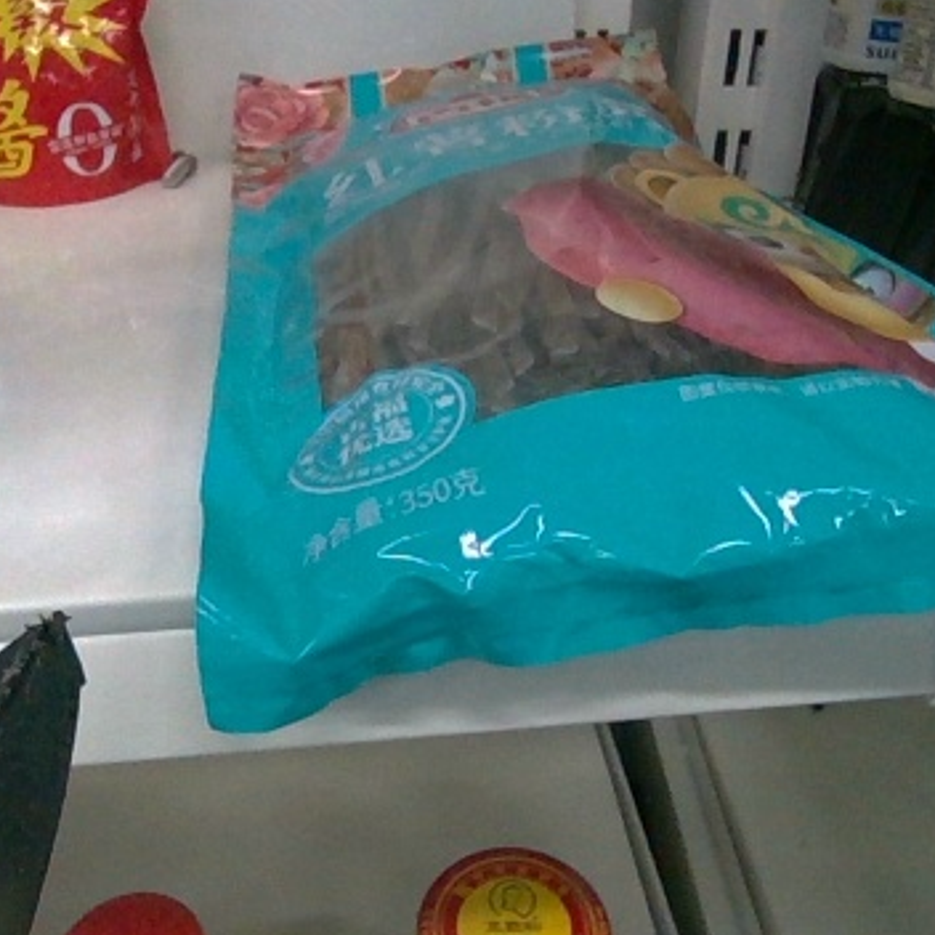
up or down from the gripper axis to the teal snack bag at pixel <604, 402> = down
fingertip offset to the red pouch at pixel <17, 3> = left 16.4 cm, up 0.1 cm, forward 37.6 cm
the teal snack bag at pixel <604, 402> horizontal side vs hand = right
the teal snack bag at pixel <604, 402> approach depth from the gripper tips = 11.2 cm
